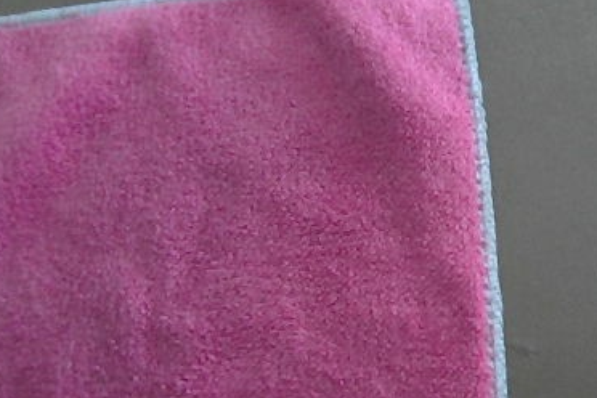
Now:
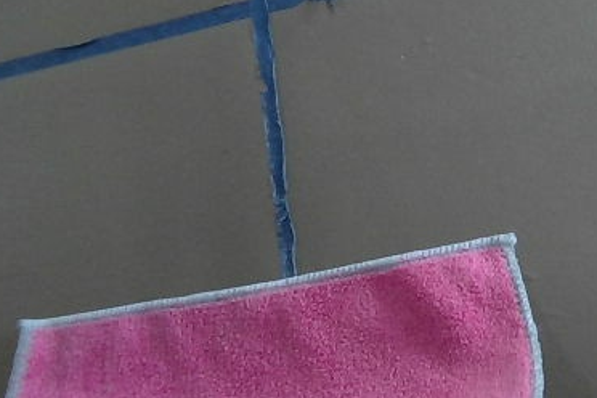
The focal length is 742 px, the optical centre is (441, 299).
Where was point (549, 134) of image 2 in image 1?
[560, 133]
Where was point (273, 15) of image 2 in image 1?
out of view
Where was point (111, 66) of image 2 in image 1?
out of view
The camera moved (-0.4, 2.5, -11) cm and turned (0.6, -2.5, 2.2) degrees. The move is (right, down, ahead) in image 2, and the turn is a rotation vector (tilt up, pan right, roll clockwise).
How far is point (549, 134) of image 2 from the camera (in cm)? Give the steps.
Same point in image 1: (560, 133)
Lens distortion: small
Corrected for the turn = (560, 133) rotated by (-0.6, 2.5, -2.2) degrees = (587, 135)
Shift in x = 587 − 549 = 38 px
Pixels from centre = 587 − 441 = 146 px
Depth = (focal length × move right − pixels from centre × move ahead) / shift = (742 × (-0.4) − 146 × (-11)) / 38 = (-296.8 − (-1606)) / 38 = 1309.2 / 38 = 34.5 cm
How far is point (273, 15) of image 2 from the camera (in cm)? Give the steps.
Same point in image 1: out of view, so can't triangulate
Depth ≈ 37.7 cm
